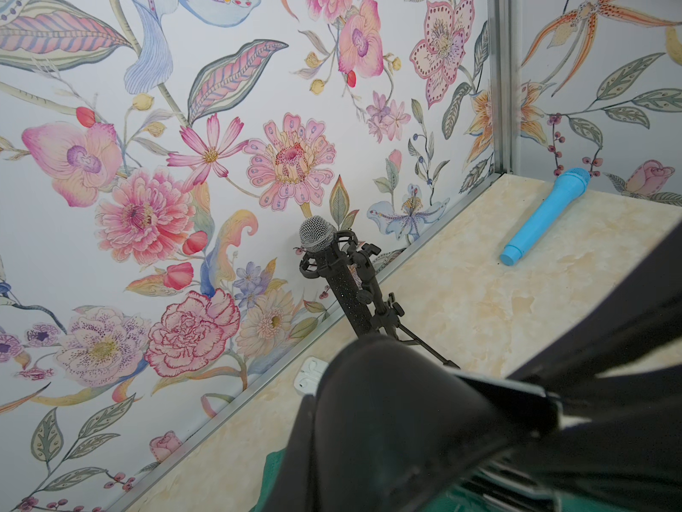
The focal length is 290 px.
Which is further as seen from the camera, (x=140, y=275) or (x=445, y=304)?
(x=445, y=304)

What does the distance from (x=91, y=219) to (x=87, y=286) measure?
0.274 ft

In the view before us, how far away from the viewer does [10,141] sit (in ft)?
0.890

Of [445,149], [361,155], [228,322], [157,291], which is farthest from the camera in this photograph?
[445,149]

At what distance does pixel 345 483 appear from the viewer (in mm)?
61

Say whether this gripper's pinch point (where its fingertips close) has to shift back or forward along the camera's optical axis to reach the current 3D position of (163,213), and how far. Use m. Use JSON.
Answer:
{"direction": "forward", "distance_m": 0.274}

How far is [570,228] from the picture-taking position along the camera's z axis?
1.735ft

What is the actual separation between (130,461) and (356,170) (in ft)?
2.007

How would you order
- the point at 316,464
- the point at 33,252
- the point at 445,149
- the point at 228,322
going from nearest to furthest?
the point at 316,464 < the point at 33,252 < the point at 228,322 < the point at 445,149

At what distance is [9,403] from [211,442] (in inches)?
10.79

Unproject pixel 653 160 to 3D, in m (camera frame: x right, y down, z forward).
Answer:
(0.540, -0.155, 0.527)

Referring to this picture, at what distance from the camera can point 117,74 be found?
299mm

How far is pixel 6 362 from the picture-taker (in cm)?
33.1

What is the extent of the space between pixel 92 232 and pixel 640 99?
838 millimetres

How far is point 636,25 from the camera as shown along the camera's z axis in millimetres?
449

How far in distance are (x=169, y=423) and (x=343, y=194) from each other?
0.485m

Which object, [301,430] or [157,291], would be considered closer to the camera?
[301,430]

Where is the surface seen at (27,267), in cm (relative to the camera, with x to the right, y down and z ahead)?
(-36.6, 1.2, 31.1)

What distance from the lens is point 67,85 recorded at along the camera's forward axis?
0.280 m

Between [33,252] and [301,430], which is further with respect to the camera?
[33,252]

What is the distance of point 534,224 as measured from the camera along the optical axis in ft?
1.722

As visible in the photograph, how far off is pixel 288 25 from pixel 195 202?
258mm

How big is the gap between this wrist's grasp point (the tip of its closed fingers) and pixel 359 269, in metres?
0.277

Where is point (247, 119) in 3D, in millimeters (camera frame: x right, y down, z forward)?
(-131, -178, 387)

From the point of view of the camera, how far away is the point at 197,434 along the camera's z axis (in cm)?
51.0

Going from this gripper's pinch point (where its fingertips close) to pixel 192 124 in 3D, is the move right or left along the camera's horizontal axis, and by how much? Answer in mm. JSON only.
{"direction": "left", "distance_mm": 185}

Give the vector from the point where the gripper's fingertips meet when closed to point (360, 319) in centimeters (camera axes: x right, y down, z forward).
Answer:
(3.6, 4.7, 36.9)
